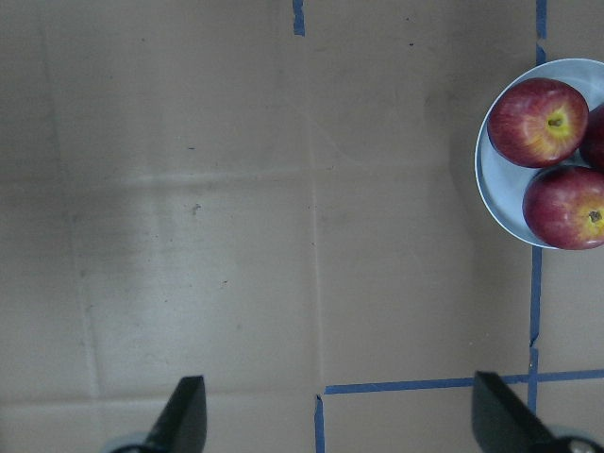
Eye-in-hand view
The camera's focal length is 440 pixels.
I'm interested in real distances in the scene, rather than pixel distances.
need distance pixel (125,221) to pixel (137,254)

3.6 cm

Compute the norm of the vector from pixel (156,158) to pixel (265,44).

15.5 cm

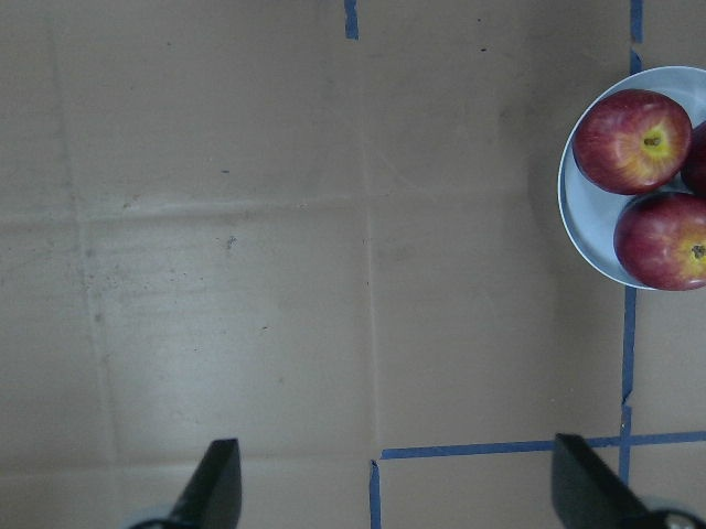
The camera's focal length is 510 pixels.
need distance pixel (316,69) to pixel (386,375)

27.3 cm

Compute the norm of the vector from pixel (619,88) to pixel (242,163).

31.5 cm

